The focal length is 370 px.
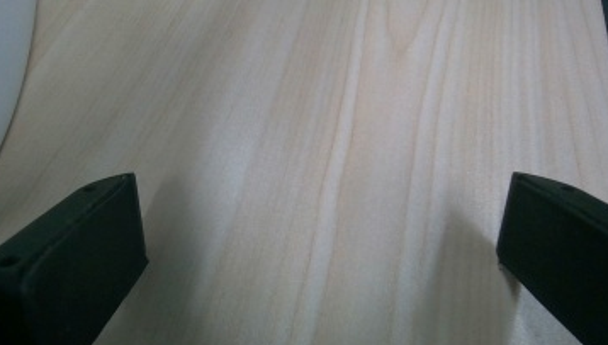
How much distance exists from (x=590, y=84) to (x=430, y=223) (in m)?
0.079

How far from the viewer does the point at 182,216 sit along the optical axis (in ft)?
0.329

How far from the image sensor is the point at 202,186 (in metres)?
0.105

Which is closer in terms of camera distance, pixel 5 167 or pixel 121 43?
pixel 5 167

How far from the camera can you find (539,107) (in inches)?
4.84

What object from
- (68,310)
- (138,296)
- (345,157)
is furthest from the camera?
(345,157)

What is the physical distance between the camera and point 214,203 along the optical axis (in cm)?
10.3

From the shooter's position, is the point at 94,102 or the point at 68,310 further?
the point at 94,102

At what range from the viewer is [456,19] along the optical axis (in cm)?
13.8

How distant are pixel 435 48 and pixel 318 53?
42 mm

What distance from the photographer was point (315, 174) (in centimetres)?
10.8

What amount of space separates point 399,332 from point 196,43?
4.34 inches

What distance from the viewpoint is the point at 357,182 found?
108mm

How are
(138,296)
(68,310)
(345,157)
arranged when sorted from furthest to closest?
1. (345,157)
2. (138,296)
3. (68,310)

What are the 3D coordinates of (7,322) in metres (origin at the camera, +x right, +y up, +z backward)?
(-0.044, -0.022, -0.052)

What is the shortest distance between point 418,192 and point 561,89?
66 millimetres

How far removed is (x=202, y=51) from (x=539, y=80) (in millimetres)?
115

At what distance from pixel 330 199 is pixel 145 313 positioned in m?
0.056

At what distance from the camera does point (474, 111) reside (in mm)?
121

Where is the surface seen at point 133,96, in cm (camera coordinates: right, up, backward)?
(-5.6, 2.5, -11.6)

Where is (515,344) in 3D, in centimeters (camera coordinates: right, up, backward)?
(5.1, -4.1, -9.2)

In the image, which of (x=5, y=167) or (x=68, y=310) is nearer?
(x=68, y=310)

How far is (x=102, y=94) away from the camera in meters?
0.116
